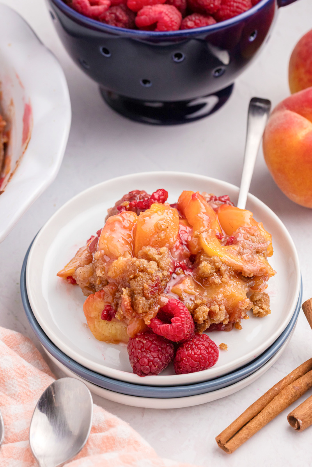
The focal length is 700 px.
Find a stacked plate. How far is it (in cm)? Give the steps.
Location: (112, 359)
Edge pixels: (23, 275), (289, 333)
Span in pixels = √((289 - 23)² + (333 - 275)²) = 272 px
True span ≈ 15.4 cm
Distance = focal length · true span / span in pixels = 700 · 15.4 / 272 = 39.6 cm
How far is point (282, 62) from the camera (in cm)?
59.6
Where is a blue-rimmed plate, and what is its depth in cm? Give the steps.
Location: (144, 388)
Edge pixels: (41, 343), (266, 362)
Span in pixels = √((266 - 41)² + (362 - 343)²) = 226 px
True span ≈ 11.9 cm
Distance = focal length · true span / span in pixels = 700 · 11.9 / 226 = 36.9 cm
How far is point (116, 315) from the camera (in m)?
0.376
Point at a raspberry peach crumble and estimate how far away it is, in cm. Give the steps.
Location: (171, 277)
Edge pixels: (84, 309), (271, 240)
Span in pixels = √((271 - 84)² + (309 - 240)²) = 199 px
True span ≈ 11.0 cm
Distance = focal length · true span / span in pixels = 700 · 11.0 / 199 = 38.7 cm
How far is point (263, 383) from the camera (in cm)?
39.6
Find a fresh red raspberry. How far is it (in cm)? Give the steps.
Location: (149, 353)
Edge pixels: (128, 354), (173, 353)
Span in pixels = √((173 - 128)² + (354 - 353)²) = 45 px
True span ≈ 2.3 cm
Distance = focal length · true span / span in pixels = 700 · 2.3 / 45 = 35.8 cm
